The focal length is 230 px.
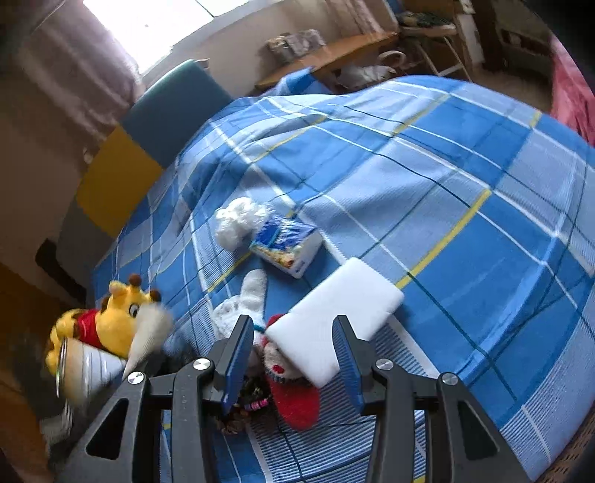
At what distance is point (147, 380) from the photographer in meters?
0.07

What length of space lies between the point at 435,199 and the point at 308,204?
147mm

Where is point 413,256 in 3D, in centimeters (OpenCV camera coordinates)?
(10.7, -0.3, 18.2)

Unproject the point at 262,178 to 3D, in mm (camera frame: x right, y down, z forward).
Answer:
(-48, -130, 348)

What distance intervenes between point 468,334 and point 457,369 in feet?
0.09

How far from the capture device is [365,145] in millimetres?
279

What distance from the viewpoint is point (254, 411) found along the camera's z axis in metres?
0.19

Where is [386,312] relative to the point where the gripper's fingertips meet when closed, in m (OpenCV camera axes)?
(0.068, 0.002, 0.024)

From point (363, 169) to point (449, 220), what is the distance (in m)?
0.13

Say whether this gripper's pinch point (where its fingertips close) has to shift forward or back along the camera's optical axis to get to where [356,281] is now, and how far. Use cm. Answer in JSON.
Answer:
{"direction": "forward", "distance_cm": 4.1}

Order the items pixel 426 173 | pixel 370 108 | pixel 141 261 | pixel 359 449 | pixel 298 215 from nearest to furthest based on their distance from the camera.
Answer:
pixel 359 449 → pixel 426 173 → pixel 298 215 → pixel 370 108 → pixel 141 261

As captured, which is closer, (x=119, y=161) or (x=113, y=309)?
(x=113, y=309)

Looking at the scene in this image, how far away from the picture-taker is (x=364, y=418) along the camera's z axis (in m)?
0.14

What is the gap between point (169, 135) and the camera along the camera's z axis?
0.65 metres

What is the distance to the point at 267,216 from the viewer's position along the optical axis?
282 millimetres

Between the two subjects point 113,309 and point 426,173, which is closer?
point 426,173

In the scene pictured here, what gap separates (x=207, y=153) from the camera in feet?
1.47

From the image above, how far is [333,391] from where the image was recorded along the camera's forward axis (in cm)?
16.2

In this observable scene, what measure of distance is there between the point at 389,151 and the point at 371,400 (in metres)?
0.28

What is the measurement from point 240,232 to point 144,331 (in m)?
0.17

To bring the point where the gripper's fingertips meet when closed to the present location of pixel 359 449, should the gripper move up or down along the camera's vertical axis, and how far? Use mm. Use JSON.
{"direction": "down", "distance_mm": 107}

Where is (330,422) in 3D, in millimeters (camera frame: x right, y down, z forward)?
(30, 131, 148)

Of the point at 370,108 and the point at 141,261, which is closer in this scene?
the point at 370,108

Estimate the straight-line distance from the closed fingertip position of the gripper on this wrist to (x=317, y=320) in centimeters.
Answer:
3.1

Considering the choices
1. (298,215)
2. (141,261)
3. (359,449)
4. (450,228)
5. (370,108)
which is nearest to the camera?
(359,449)

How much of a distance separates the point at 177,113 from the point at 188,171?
15.54 inches

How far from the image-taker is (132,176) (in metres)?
0.67
